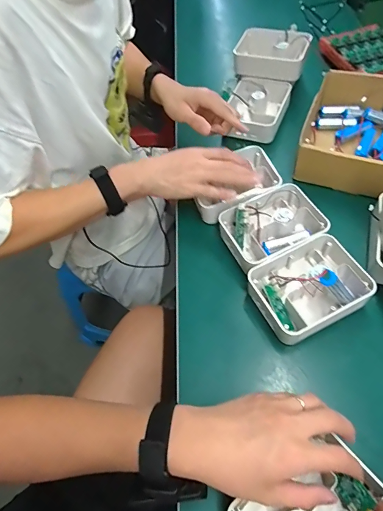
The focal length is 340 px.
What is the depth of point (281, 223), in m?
0.471
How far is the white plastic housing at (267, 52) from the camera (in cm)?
66.8
